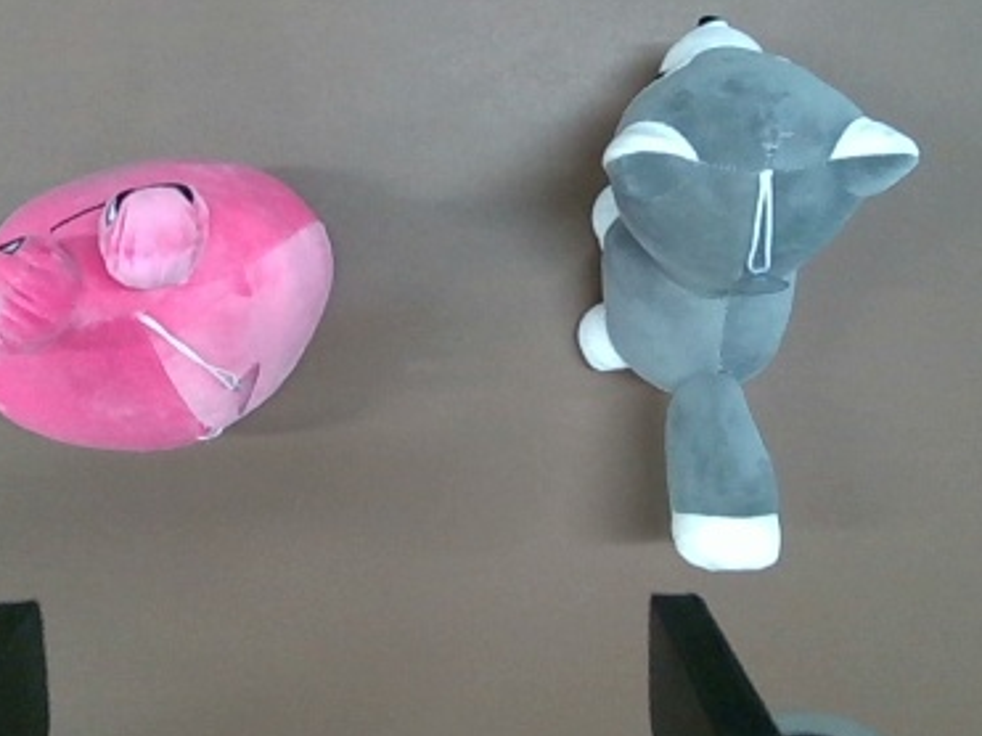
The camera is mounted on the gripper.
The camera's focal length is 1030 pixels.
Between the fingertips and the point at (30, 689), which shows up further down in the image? the point at (30, 689)
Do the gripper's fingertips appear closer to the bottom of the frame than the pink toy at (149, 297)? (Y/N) Y
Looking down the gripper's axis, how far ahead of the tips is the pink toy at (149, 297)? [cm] 28.9
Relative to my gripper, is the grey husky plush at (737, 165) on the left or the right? right
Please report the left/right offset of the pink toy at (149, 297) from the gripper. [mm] 104 to the left
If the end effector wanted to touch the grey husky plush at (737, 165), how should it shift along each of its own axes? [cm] 15.5 to the right, 6.0 up, 29.5 forward
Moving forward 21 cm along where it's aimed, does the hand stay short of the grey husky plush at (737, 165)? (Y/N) Y
